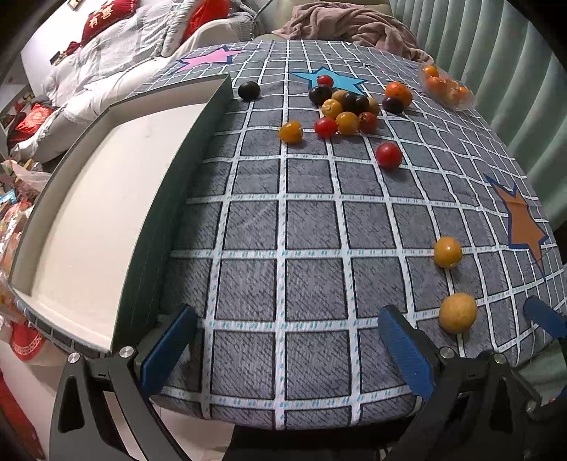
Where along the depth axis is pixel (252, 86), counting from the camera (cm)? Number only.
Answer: 20.9
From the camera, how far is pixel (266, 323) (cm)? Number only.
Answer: 11.1
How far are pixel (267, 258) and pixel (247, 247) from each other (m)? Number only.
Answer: 0.014
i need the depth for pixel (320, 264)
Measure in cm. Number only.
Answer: 12.7
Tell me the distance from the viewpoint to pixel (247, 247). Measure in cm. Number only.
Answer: 13.2
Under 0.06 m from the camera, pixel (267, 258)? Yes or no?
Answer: No.
